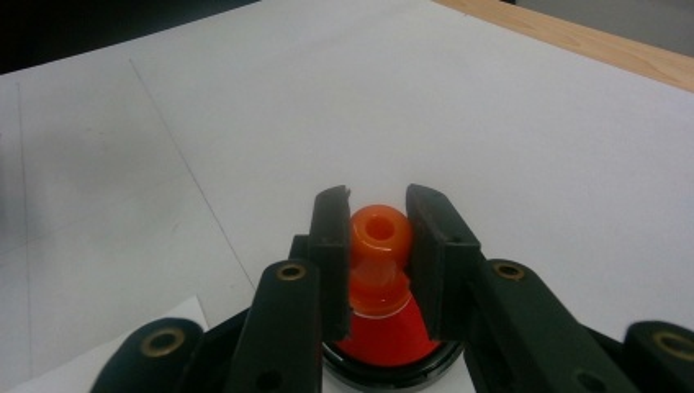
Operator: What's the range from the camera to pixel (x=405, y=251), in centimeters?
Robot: The range from the camera to pixel (x=405, y=251) is 9 cm.
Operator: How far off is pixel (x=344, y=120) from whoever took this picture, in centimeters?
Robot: In this image, the depth of pixel (x=344, y=120) is roughly 25 cm.
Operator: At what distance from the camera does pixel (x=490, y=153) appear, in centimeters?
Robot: The z-distance from the camera to pixel (x=490, y=153) is 21 cm.
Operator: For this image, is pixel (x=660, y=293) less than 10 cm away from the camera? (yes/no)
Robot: No
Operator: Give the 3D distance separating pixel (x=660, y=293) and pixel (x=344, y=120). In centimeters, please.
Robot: Pixel (x=660, y=293) and pixel (x=344, y=120) sit about 19 cm from each other.
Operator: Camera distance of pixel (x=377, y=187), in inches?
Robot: Pixel (x=377, y=187) sits 8 in from the camera.
